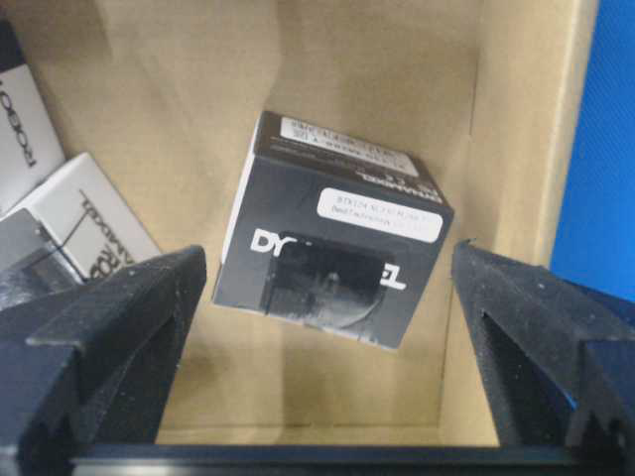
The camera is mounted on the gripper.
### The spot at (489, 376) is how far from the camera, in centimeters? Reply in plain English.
The range from the camera to the spot at (489, 376) is 13.6 cm.

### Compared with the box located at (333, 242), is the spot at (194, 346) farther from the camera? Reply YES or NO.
YES.

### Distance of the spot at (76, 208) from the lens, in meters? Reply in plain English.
Looking through the camera, the spot at (76, 208) is about 0.199 m away.

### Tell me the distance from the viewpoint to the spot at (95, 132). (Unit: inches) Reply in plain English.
The camera is separated from the spot at (95, 132) by 8.6 in.

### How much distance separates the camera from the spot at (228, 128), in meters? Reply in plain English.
Measured from the camera, the spot at (228, 128) is 0.219 m away.

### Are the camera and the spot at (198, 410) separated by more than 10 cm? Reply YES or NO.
YES.

